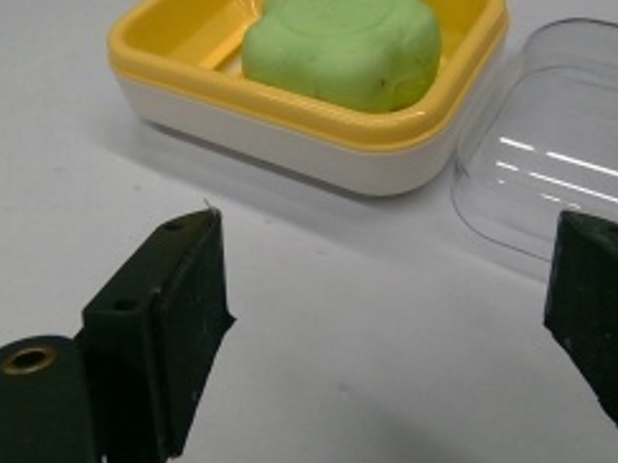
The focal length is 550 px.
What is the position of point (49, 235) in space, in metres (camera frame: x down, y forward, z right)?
(0.001, 0.194, -0.088)

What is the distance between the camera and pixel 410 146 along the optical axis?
0.157m

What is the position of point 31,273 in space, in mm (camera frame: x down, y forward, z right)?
(14, 184, -90)

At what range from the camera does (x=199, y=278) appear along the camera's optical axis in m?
0.086

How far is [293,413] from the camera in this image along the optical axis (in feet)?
0.470

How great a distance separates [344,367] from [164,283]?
8.4cm

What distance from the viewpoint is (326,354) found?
152 millimetres

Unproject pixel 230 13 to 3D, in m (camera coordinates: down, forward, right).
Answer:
(-0.094, 0.241, -0.034)

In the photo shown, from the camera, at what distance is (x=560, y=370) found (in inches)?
5.51

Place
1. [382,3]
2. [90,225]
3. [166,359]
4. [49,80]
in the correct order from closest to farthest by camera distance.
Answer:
[166,359] < [382,3] < [90,225] < [49,80]

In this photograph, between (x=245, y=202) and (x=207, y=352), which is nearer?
(x=207, y=352)

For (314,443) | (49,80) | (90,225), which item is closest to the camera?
(314,443)

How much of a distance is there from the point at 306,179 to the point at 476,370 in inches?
3.42

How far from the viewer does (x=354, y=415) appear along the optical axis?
14.0cm

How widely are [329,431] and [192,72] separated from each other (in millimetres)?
118

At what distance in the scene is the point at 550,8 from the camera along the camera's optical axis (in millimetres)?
238

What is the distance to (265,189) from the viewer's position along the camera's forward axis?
194 mm

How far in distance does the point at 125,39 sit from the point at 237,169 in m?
0.062

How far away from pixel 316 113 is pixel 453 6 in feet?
0.268

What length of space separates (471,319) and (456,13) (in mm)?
117

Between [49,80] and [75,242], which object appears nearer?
[75,242]

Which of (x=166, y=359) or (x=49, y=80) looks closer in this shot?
(x=166, y=359)

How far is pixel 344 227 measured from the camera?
17.8 centimetres
